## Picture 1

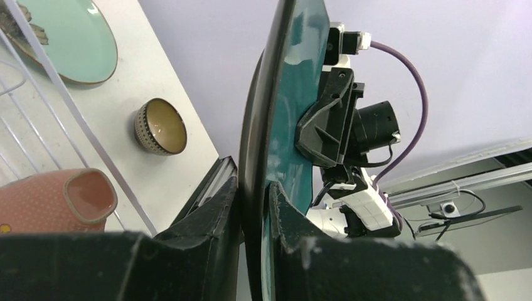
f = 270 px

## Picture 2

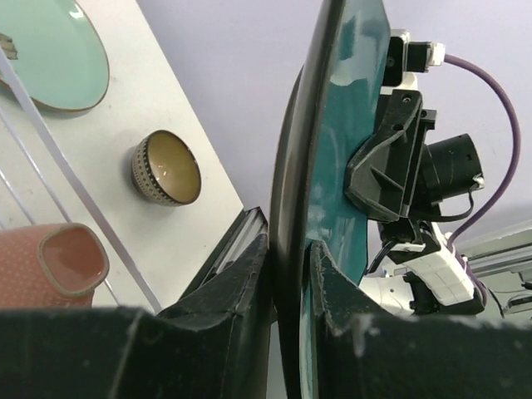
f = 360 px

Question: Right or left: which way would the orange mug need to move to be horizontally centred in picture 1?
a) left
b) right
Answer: b) right

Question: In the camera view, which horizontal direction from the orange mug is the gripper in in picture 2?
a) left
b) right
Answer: b) right

